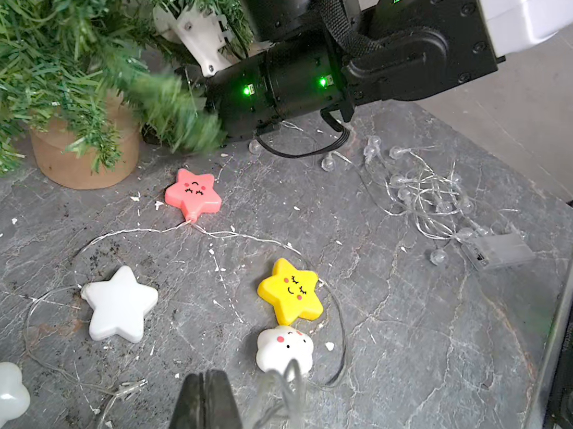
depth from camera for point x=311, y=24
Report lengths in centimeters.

21.7 centimeters

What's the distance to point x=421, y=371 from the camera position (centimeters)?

35.2 centimeters

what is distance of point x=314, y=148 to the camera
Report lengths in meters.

0.492 meters

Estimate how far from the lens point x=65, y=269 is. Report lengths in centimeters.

26.8 centimeters

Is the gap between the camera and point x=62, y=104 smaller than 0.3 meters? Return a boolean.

true

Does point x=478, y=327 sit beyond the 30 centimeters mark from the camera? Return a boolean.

true

